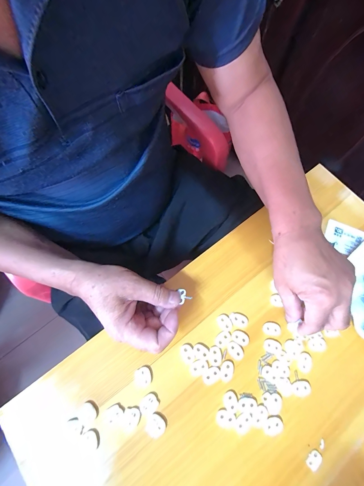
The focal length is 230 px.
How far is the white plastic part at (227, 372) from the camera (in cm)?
30.0
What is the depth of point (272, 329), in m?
0.315
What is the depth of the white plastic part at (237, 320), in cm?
32.1
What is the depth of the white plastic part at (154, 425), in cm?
27.8
